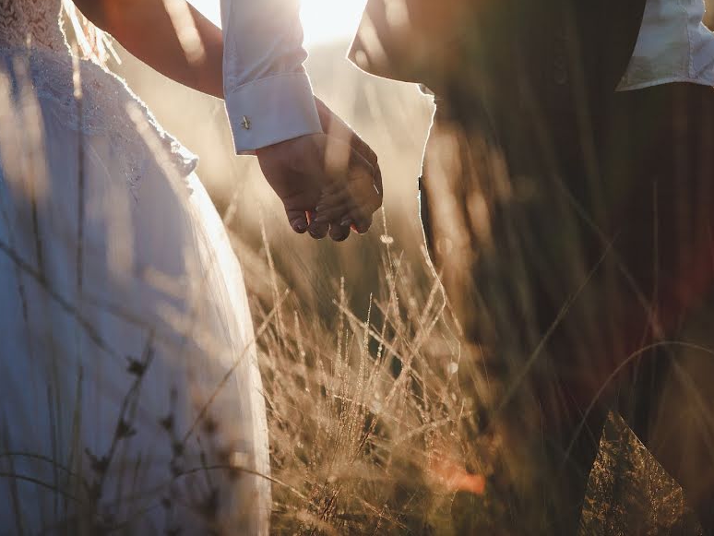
Question: Depth estimate for the shirt cuff at (271, 111), please. Use a full sentence.
Answer: The camera is separated from the shirt cuff at (271, 111) by 125 cm.

Question: Can the hand, opened 8 cm, get around the shirt cuff at (271, 111)? Yes or no?
Answer: no

